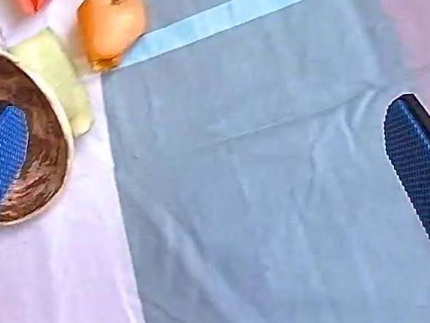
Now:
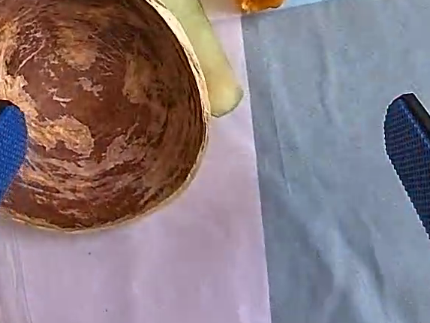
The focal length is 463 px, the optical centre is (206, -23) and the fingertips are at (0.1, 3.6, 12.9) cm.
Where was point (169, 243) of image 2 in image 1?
[68, 231]
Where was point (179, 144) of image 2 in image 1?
[64, 162]
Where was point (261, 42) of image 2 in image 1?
[111, 91]
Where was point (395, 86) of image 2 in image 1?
[195, 110]
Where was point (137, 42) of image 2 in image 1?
[34, 98]
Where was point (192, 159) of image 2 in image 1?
[67, 168]
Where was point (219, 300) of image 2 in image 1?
[102, 269]
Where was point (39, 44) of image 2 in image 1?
out of view
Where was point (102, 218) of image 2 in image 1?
[25, 214]
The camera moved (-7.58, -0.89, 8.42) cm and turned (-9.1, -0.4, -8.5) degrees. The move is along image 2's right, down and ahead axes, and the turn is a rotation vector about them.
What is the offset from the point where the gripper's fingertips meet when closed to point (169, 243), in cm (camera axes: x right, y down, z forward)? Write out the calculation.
Same point in image 1: (68, 231)
Lens distortion: too large to triangulate
Depth ≈ 14.8 cm
Right of the camera ≈ -1.3 cm
Down from the camera ≈ 9.7 cm
Offset = (right, down, depth) - fingertips = (-1.3, 9.7, 14.8) - (0.1, 3.6, 12.9) = (-1.4, 6.1, 1.9) cm
Between the fingers? no
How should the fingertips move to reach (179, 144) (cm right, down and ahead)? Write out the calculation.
Same point in image 1: (64, 162)
Lens distortion: too large to triangulate
Depth ≈ 15.2 cm
Right of the camera ≈ -0.9 cm
Down from the camera ≈ 5.8 cm
Offset = (right, down, depth) - fingertips = (-0.9, 5.8, 15.2) - (0.1, 3.6, 12.9) = (-1.0, 2.2, 2.3) cm
Between the fingers? no
